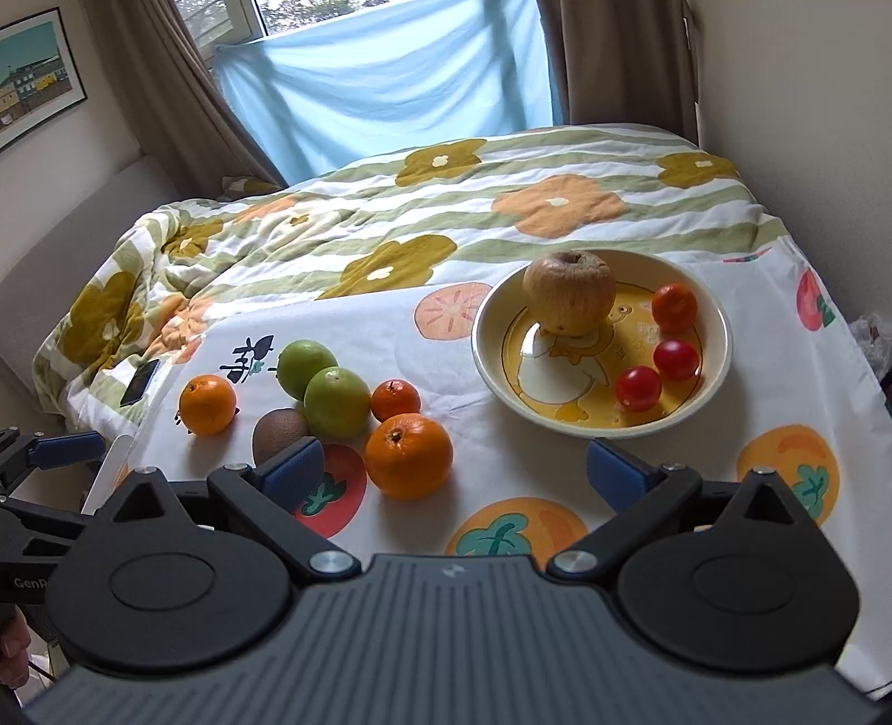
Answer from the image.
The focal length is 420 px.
Carrying the wrinkled brown apple to the large orange at (410, 449) means a horizontal move to the left in the frame.
In this shot, the vertical image direction of the large orange at (410, 449) with respect to the wrinkled brown apple is down.
Left/right direction to push the bowl at (556, 381) to the large orange at (410, 449): left.
